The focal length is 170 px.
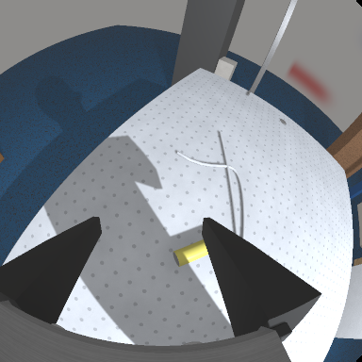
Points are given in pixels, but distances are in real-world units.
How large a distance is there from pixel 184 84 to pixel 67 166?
94.7 centimetres

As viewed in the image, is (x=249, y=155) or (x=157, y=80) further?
(x=157, y=80)

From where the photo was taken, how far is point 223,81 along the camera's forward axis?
40.7 centimetres

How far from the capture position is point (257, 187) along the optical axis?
0.243m

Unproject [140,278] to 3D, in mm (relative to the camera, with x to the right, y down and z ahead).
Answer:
(-40, 103, 150)

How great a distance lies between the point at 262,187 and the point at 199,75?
34.0cm

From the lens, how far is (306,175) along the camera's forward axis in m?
0.296

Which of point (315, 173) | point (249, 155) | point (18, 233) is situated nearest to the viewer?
point (249, 155)

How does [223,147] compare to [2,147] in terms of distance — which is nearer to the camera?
[223,147]

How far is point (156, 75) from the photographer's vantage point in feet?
5.430

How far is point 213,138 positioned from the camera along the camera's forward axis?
0.271m

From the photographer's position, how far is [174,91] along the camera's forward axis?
322mm

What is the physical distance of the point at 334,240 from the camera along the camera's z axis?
0.769 feet

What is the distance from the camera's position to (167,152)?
23.5 cm

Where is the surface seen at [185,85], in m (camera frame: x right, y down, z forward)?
(0.015, -0.224, 0.345)

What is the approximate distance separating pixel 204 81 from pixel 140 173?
324mm

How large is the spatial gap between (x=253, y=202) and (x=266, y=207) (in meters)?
0.024
